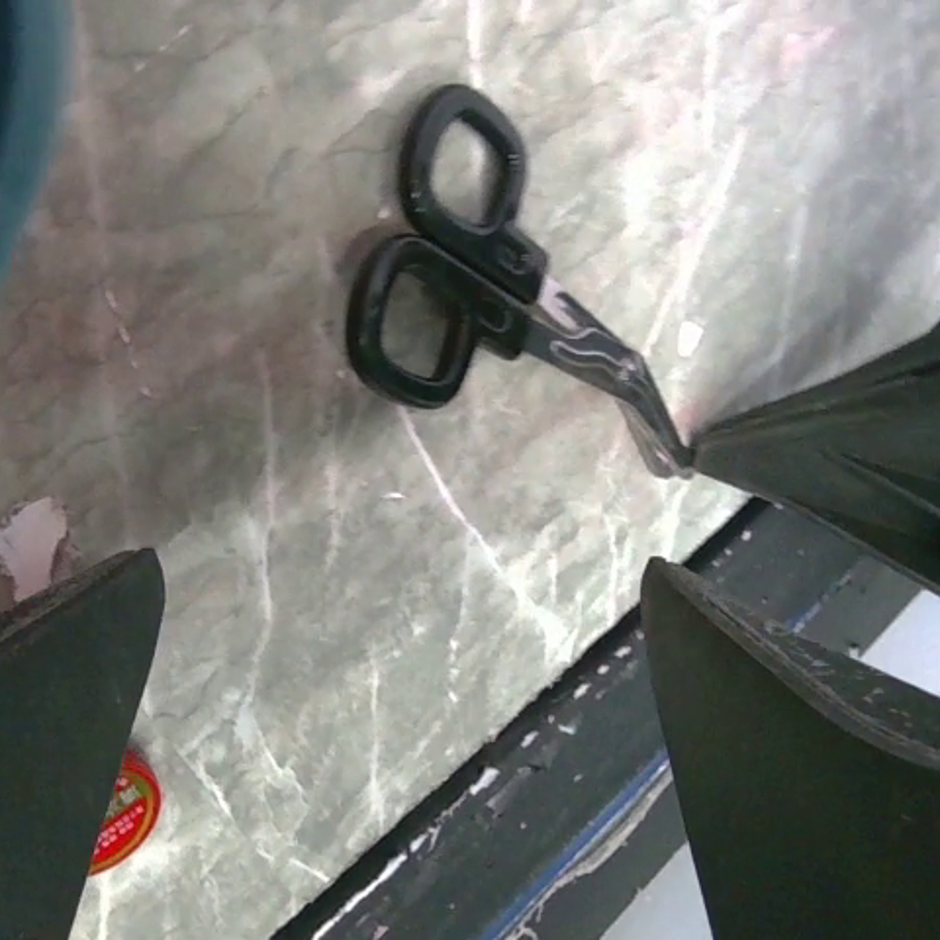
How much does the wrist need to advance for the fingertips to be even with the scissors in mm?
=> Around 66mm forward.
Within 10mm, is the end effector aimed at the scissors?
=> No
